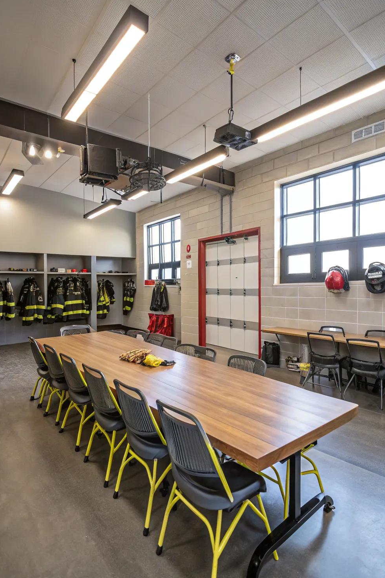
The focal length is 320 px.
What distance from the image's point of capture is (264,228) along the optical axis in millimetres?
5860

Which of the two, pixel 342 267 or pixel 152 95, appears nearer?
pixel 152 95

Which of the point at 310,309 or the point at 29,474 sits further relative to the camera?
the point at 310,309

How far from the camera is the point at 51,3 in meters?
2.68

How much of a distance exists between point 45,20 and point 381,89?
2.98 metres

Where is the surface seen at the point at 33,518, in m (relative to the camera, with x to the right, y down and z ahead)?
(-1.05, 1.52, 2.07)

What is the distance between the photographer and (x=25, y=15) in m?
2.78

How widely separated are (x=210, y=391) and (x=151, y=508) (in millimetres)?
823

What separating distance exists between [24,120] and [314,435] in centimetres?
471

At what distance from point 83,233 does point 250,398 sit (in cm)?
766

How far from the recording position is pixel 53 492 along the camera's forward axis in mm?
2327

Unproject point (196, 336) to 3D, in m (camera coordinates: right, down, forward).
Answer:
(0.10, 1.11, 7.42)

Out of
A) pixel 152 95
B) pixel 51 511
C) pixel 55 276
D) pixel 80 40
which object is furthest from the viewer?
pixel 55 276

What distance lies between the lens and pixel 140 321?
30.6 feet

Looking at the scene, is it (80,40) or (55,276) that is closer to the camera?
(80,40)

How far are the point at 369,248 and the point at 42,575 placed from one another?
4.99 metres

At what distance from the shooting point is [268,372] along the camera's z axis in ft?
17.2

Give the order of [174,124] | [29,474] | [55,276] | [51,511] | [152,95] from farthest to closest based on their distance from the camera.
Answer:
[55,276] → [174,124] → [152,95] → [29,474] → [51,511]

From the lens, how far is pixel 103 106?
4.15m

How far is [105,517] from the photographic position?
206cm

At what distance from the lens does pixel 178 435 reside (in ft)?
5.35

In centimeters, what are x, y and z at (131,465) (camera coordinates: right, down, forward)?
(-52, 150, 267)

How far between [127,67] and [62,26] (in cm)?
73
